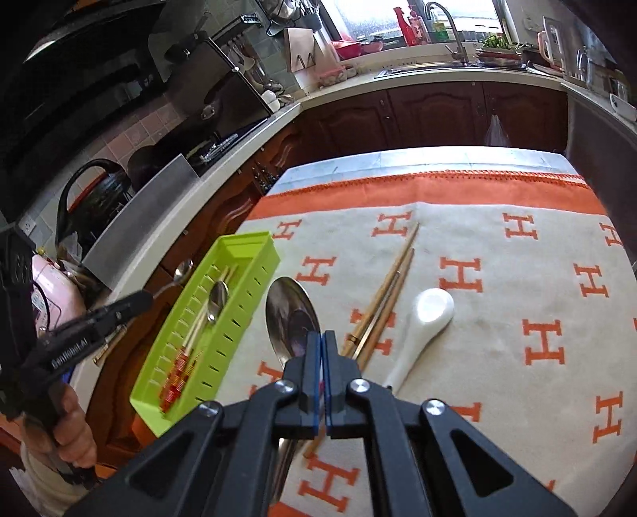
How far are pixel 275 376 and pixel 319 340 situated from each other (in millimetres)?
150

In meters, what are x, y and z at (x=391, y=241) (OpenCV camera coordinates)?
(0.088, -0.039, 0.287)

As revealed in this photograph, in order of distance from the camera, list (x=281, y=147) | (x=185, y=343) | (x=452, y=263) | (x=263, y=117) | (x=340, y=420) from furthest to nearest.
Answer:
(x=263, y=117) > (x=281, y=147) > (x=185, y=343) > (x=452, y=263) > (x=340, y=420)

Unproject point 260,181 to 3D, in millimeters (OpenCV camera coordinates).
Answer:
(-177, -278, 679)

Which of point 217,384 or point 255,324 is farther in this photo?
point 255,324

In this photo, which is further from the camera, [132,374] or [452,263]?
[132,374]

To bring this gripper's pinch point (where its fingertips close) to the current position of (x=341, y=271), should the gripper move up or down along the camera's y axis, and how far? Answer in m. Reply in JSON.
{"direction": "up", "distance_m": 0.039}

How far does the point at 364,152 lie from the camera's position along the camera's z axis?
918 millimetres

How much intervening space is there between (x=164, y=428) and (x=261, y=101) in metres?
1.021

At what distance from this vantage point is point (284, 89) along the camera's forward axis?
2.990 ft

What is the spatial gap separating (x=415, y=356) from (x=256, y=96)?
3.222 ft

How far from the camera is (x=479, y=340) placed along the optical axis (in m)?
0.175

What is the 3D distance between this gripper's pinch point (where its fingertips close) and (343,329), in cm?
11.5

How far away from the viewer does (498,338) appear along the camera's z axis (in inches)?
6.56

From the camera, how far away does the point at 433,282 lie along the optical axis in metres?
0.230

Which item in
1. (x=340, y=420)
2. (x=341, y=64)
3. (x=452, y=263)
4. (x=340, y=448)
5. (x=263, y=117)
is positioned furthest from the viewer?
(x=341, y=64)

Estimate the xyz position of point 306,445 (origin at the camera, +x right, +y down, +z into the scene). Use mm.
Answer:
(-12, 151, 175)

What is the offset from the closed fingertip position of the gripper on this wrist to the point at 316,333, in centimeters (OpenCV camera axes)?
(-0.3, -0.7, -1.2)

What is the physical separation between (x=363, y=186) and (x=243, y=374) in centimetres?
33.6

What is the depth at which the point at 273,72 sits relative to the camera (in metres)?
0.844

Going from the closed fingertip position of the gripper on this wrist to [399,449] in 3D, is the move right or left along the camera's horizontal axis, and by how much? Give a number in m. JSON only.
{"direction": "right", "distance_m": 0.020}

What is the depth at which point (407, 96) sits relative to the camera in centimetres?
66.3

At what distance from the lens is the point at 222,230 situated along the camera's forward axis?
1.899 ft

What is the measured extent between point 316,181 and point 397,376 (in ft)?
1.332

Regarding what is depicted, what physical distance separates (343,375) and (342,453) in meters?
0.133

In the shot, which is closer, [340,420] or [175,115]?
[340,420]

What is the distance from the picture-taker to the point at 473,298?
201 millimetres
